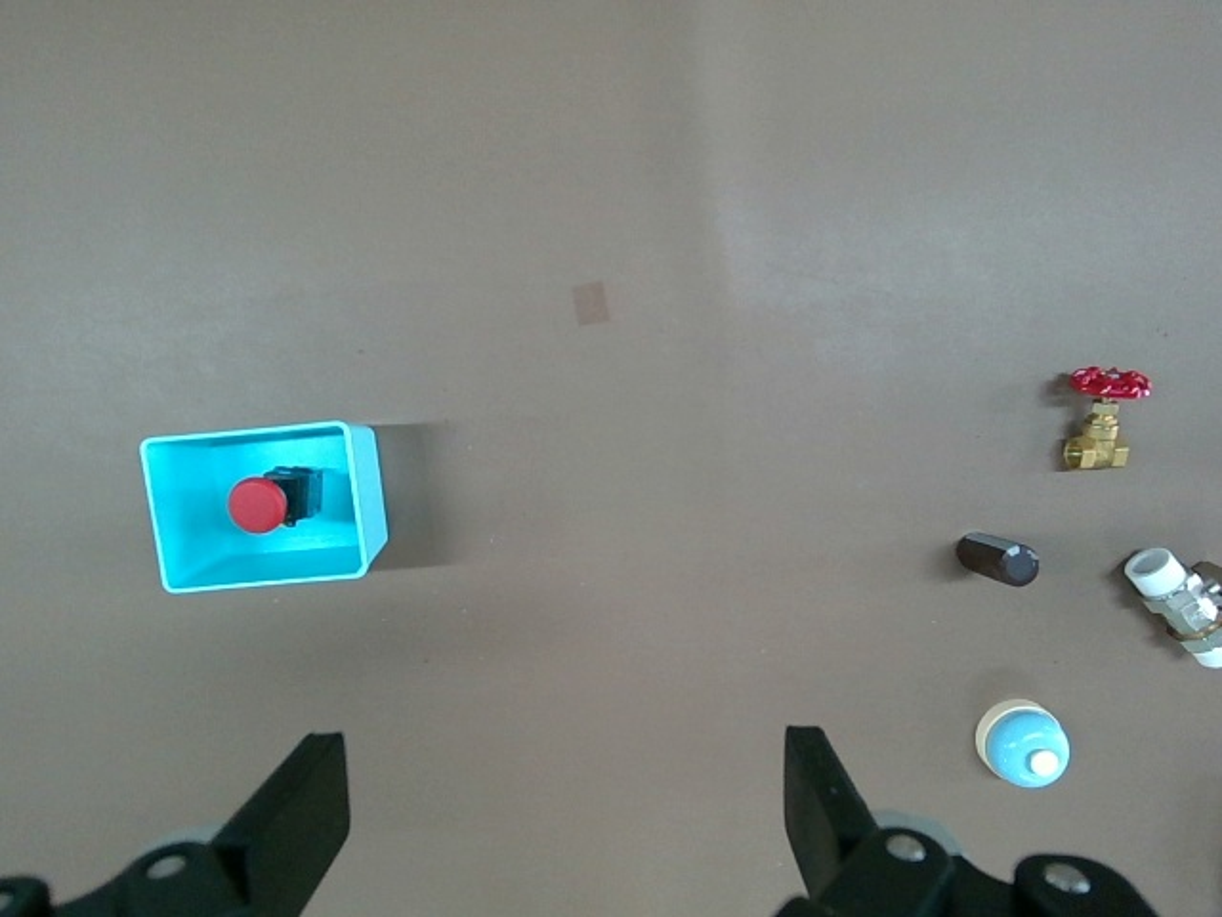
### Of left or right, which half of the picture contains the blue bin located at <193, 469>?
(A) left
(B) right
A

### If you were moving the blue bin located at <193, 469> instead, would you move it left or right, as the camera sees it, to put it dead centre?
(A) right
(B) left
A

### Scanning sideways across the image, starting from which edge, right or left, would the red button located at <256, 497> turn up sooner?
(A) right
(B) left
B

